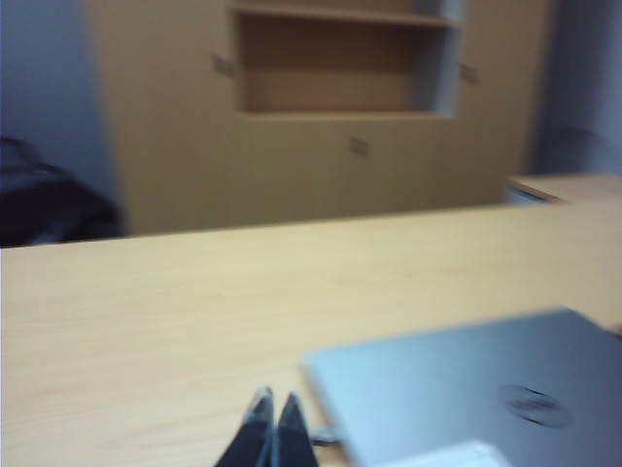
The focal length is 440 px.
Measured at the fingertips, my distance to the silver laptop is 0.355 meters.
